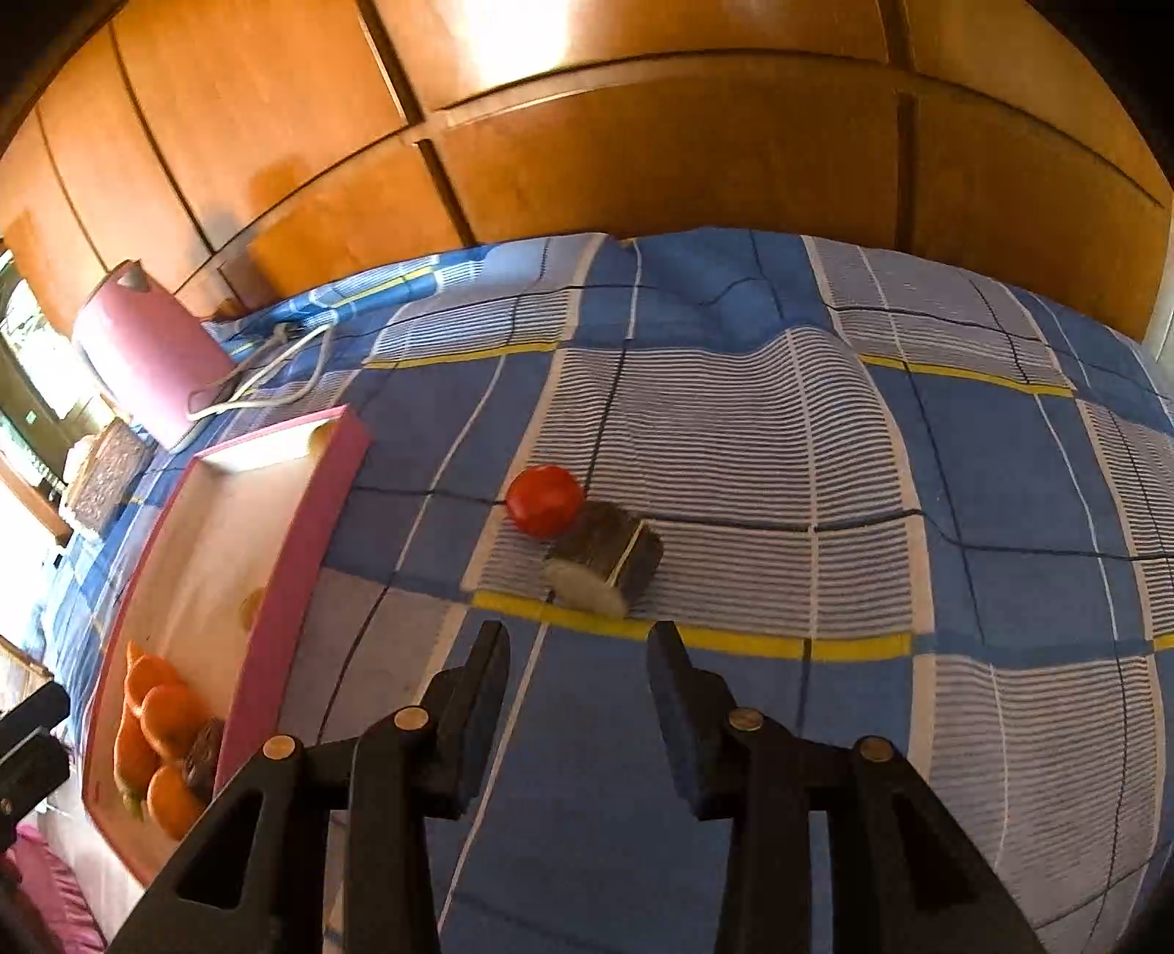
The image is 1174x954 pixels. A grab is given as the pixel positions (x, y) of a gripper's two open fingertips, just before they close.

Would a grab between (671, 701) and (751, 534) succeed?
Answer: No

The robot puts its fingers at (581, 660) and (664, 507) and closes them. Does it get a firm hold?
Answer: Yes

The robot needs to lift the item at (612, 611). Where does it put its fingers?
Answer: [[516, 609], [695, 530]]

